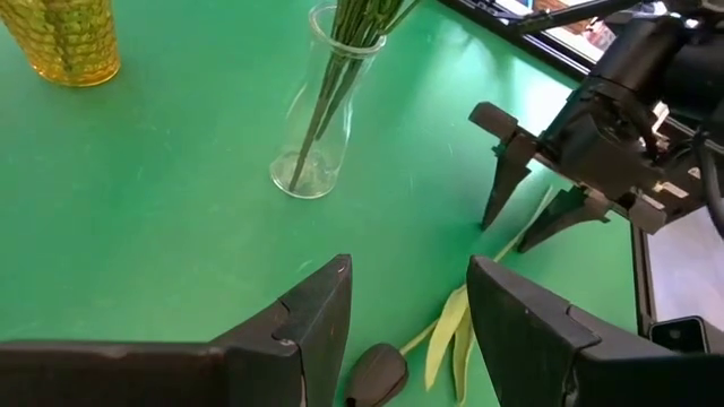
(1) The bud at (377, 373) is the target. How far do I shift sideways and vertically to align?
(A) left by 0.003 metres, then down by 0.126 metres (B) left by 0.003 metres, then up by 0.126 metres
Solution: A
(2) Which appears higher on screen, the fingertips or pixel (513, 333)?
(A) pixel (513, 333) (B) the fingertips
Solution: B
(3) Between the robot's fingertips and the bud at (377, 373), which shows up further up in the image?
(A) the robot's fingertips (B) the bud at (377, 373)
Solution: A
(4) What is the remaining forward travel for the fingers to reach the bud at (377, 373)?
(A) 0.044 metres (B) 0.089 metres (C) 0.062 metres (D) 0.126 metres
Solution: B
